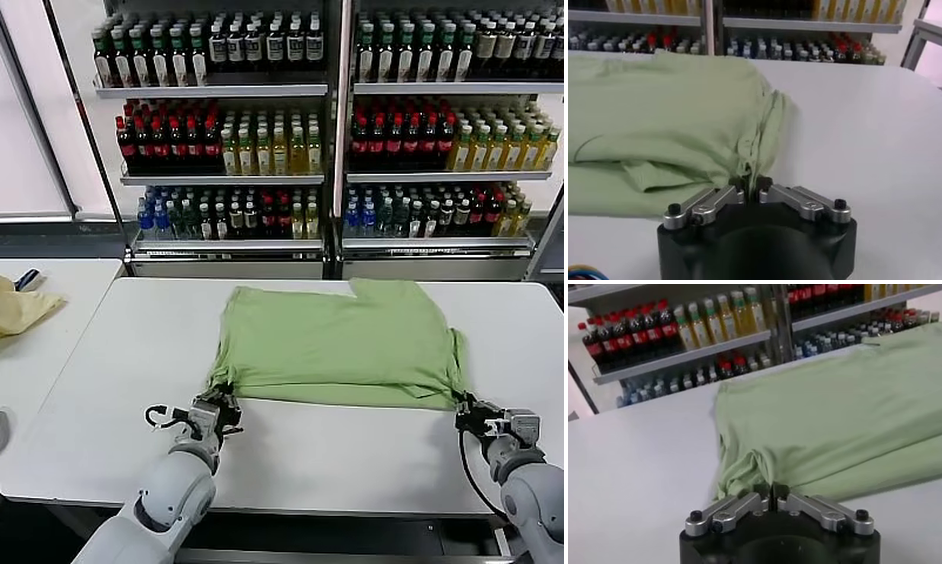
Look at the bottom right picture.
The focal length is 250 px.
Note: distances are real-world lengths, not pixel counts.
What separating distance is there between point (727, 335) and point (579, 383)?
2.347ft

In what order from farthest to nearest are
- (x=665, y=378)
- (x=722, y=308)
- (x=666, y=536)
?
(x=665, y=378) > (x=722, y=308) > (x=666, y=536)

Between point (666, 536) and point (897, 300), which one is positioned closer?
point (666, 536)

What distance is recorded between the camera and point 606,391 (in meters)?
1.58

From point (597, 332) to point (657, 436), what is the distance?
3.524 feet

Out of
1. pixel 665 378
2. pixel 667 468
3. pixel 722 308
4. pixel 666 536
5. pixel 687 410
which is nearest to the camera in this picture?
pixel 666 536

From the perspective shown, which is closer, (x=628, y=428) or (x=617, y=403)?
(x=628, y=428)

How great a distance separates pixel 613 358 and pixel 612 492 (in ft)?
3.71

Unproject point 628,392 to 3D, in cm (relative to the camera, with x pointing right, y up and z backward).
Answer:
(-71.8, 17.9, -142.4)

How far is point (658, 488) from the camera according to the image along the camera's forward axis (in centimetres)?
28.0

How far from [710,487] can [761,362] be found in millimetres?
1200

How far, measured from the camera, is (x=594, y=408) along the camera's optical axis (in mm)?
1199

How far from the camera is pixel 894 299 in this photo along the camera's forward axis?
4.229ft

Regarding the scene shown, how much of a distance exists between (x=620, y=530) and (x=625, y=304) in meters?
1.47

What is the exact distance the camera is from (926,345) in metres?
0.45

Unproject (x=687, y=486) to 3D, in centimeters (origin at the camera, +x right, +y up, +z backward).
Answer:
(-7.3, -6.8, -27.2)

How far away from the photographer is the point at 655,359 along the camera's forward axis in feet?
4.01

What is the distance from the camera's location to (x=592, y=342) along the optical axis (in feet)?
3.81

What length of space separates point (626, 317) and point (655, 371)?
1.172 ft

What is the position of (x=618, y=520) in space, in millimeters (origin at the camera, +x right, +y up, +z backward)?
(-138, -97, -252)

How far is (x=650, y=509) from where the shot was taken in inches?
10.03

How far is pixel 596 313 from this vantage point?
1.38 meters

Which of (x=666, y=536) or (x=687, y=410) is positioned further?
(x=687, y=410)
